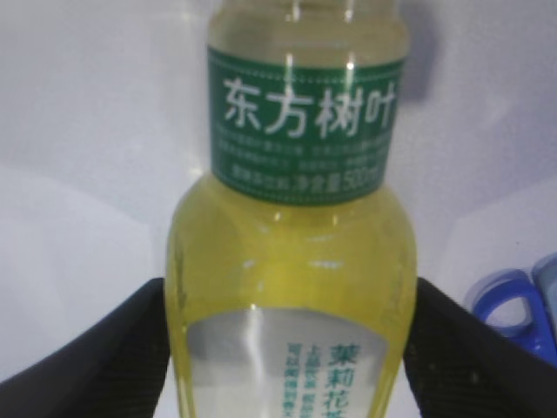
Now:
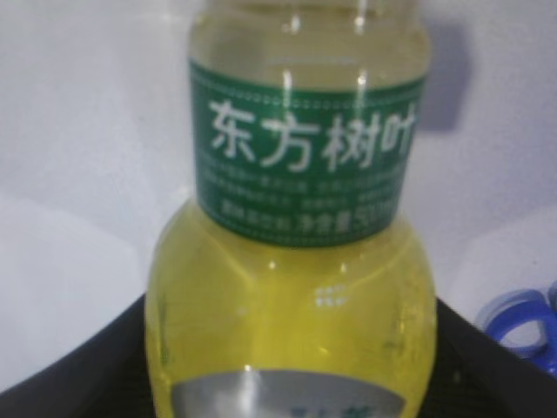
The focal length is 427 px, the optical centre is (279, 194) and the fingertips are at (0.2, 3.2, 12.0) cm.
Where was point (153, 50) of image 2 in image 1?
[175, 46]
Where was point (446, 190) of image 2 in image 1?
[431, 172]
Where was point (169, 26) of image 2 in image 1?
[189, 25]
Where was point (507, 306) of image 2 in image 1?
[493, 285]
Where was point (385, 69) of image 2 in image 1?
[369, 51]
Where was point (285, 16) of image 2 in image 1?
[287, 8]
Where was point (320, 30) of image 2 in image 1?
[316, 19]
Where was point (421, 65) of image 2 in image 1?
[399, 51]
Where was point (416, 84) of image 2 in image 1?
[395, 65]
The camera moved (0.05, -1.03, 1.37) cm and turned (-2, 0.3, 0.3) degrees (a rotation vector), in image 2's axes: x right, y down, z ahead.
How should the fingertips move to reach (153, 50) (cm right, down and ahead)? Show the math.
Match in image 1: (175, 46)
Lens distortion: small
Without the rotation = (175, 46) rotated by (2, -0.3, -0.3) degrees = (170, 29)
Disparity in y = 29 − 50 = -21 px
Pixels from centre = 29 − 194 = -165 px
Depth = (focal length × move down − pixels from centre × move ahead) ÷ disparity = (427 × (-1.03) − (-165) × 1.37) ÷ (-21) = (-439.81 − (-226.05)) ÷ (-21) = -213.76 ÷ (-21) = 10.2 cm
Right of the camera = (x − centre x) × depth ÷ focal length = (153 − 279) × 10.2 ÷ 427 = -3.0 cm
Down from the camera = (y − centre y) × depth ÷ focal length = (50 − 194) × 10.2 ÷ 427 = -3.4 cm
Offset = (right, down, depth) − fingertips = (-3.0, -3.4, 10.2) − (0.2, 3.2, 12.0) = (-3.2, -6.6, -1.8) cm
Between the fingers? no
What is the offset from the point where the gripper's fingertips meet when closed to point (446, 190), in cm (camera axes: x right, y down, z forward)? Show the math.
Match in image 1: (431, 172)
Lens distortion: small
Without the rotation = (431, 172) rotated by (2, -0.3, -0.3) degrees = (429, 156)
Disparity in y = 156 − 190 = -34 px
Pixels from centre = 156 − 194 = -38 px
Depth = (focal length × move down − pixels from centre × move ahead) ÷ disparity = (427 × (-1.03) − (-38) × 1.37) ÷ (-34) = (-439.81 − (-52.06)) ÷ (-34) = -387.75 ÷ (-34) = 11.4 cm
Right of the camera = (x − centre x) × depth ÷ focal length = (446 − 279) × 11.4 ÷ 427 = 4.5 cm
Down from the camera = (y − centre y) × depth ÷ focal length = (190 − 194) × 11.4 ÷ 427 = -0.1 cm
Offset = (right, down, depth) − fingertips = (4.5, -0.1, 11.4) − (0.2, 3.2, 12.0) = (4.3, -3.3, -0.6) cm
Between the fingers? no
